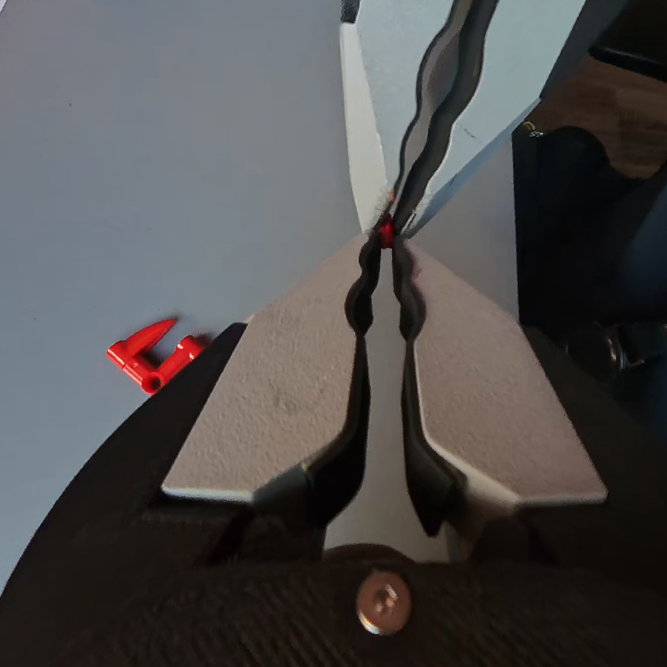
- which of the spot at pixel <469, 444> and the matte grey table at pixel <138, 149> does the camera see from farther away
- Farther: the matte grey table at pixel <138, 149>
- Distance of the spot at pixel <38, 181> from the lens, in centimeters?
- I'd estimate 19.0 cm.
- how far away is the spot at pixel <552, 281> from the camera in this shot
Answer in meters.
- The depth is 0.258 m.
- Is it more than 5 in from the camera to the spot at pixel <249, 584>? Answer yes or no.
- No
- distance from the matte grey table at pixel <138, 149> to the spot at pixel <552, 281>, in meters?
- Roughly 0.226 m in a straight line.
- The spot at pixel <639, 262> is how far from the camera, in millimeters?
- That's 200 mm.
